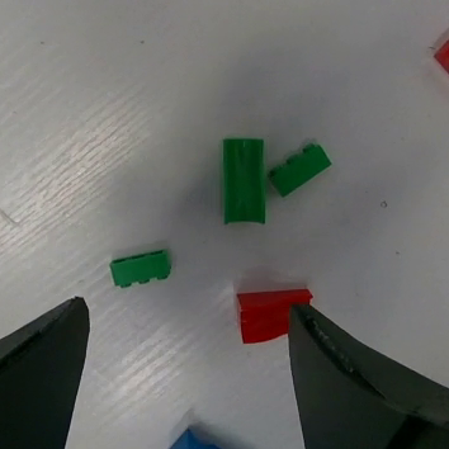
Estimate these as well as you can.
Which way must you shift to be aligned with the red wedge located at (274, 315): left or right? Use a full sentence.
From the hand's current position, the red wedge located at (274, 315) is to the right.
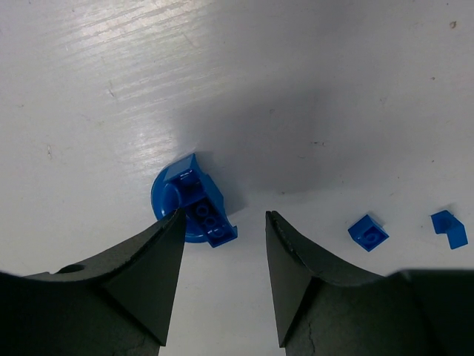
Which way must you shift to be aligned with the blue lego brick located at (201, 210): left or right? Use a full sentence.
From the hand's current position, the blue lego brick located at (201, 210) is to the left.
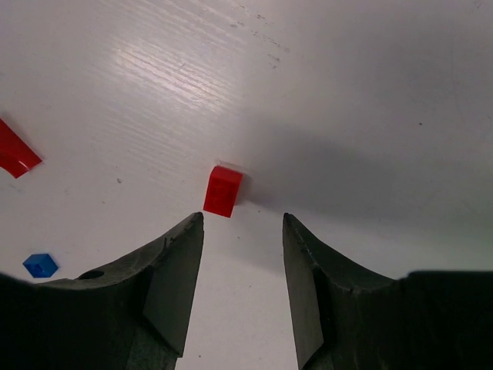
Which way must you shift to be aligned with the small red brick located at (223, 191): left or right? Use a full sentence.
From the hand's current position, the small red brick located at (223, 191) is to the left.
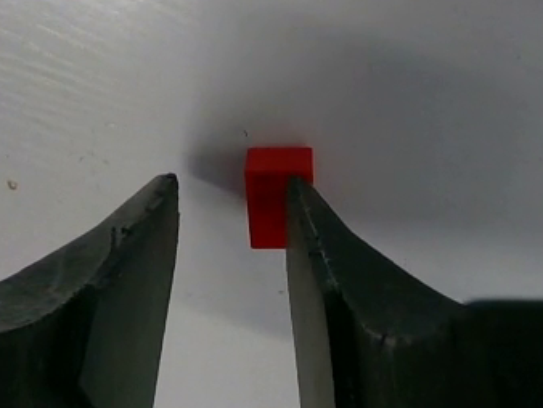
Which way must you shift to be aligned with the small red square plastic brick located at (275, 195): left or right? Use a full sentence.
From the hand's current position, the small red square plastic brick located at (275, 195) is to the right.
